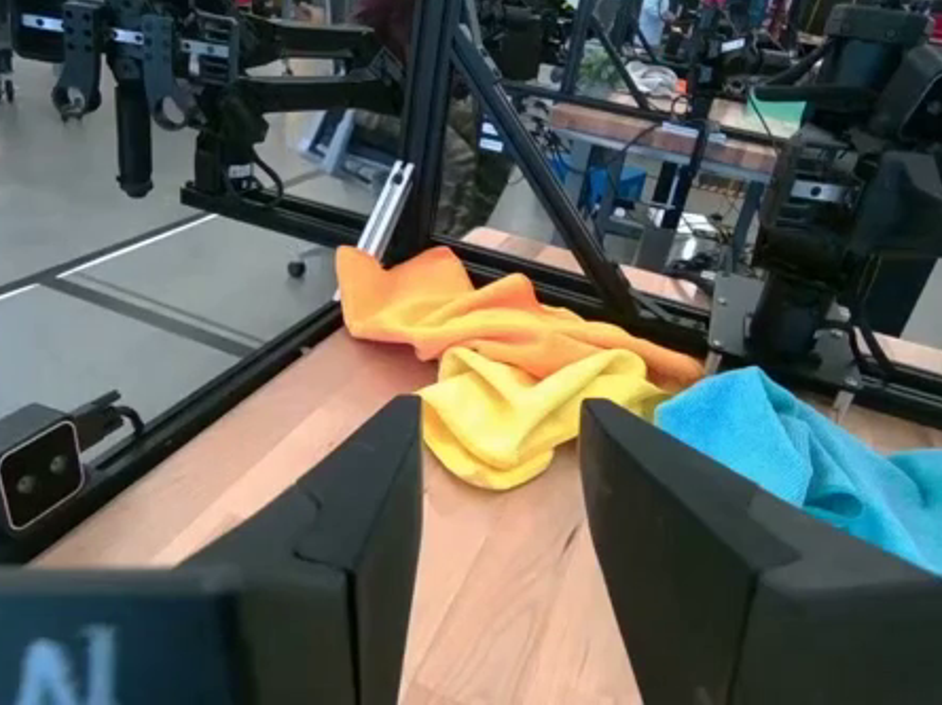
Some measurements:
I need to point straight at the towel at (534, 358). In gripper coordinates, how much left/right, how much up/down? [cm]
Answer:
5.3 centimetres to the right; 13.3 centimetres down
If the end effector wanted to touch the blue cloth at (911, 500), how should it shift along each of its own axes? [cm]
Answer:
28.3 centimetres to the right; 19.8 centimetres down; 26.1 centimetres forward
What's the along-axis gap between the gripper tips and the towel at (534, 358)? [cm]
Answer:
33.4 centimetres
